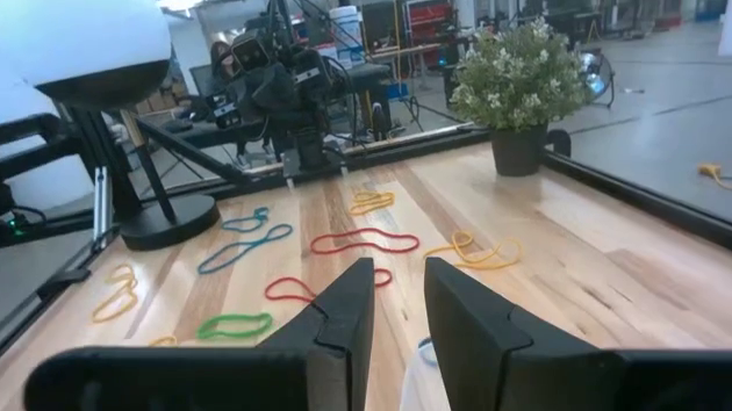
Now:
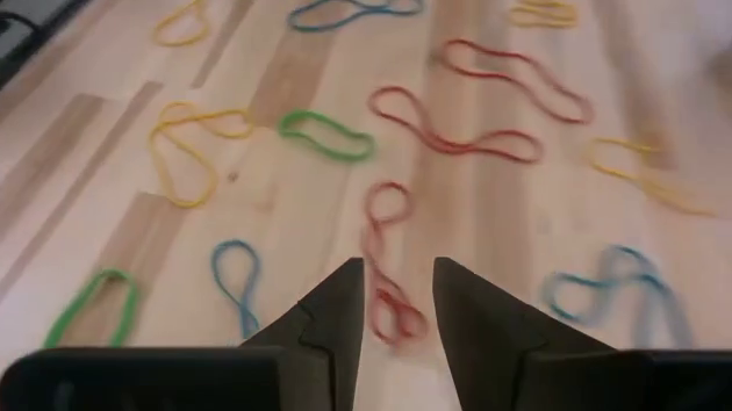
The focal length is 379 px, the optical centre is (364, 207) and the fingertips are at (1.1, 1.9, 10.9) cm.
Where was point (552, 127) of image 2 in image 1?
[395, 258]
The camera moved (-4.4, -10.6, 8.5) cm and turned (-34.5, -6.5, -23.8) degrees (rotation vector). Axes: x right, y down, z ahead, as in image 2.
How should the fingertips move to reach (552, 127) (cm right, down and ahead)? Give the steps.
Same point in image 1: (395, 258)
Lens distortion: small
Corrected for the turn = (395, 258) rotated by (34.5, 6.5, 23.8) degrees = (470, 42)
Disparity in y = 42 - 127 = -85 px
Pixels from centre = 42 - 207 = -165 px
Depth = (focal length · move down - pixels from centre · move ahead) / disparity = (379 · (-10.6) - (-165) · 8.5) / (-85) = (-4017.4 - (-1402.5)) / (-85) = -2614.9 / (-85) = 30.8 cm
Right of the camera ≈ 15.4 cm
Down from the camera ≈ -6.6 cm
Offset = (right, down, depth) - fingertips = (15.4, -6.6, 30.8) - (1.1, 1.9, 10.9) = (14.3, -8.5, 19.9) cm
Between the fingers? no
